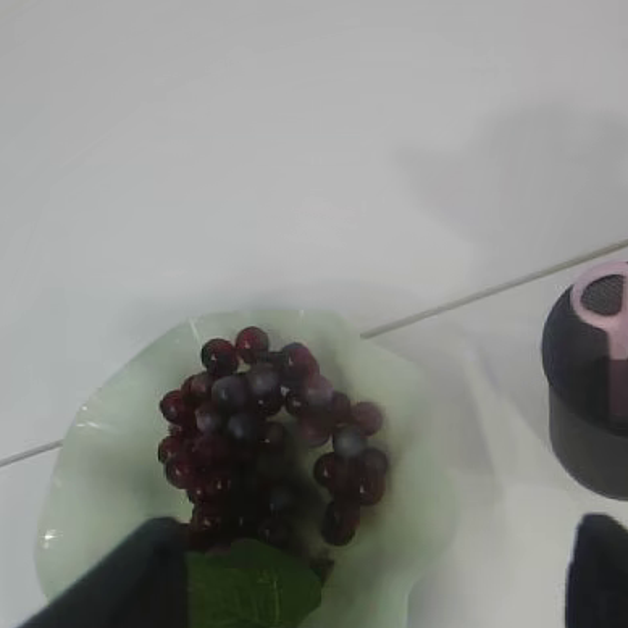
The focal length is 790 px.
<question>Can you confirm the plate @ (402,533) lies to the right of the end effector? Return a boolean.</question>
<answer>True</answer>
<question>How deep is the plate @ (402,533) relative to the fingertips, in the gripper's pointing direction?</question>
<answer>24.4 cm.</answer>
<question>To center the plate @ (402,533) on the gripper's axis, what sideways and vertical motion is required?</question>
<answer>Right: 1.7 cm, then down: 15.4 cm.</answer>
